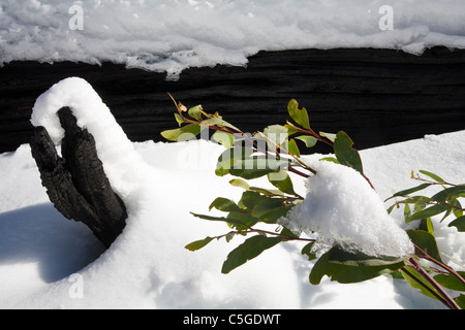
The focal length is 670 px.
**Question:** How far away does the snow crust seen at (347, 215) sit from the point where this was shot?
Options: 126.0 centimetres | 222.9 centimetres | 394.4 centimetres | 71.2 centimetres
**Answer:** 71.2 centimetres

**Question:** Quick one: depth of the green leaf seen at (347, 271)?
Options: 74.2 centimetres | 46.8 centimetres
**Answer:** 74.2 centimetres

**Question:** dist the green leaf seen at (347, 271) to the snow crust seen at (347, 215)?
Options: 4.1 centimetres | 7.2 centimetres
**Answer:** 7.2 centimetres

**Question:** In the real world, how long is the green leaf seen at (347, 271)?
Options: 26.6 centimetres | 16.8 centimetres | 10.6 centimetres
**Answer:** 10.6 centimetres

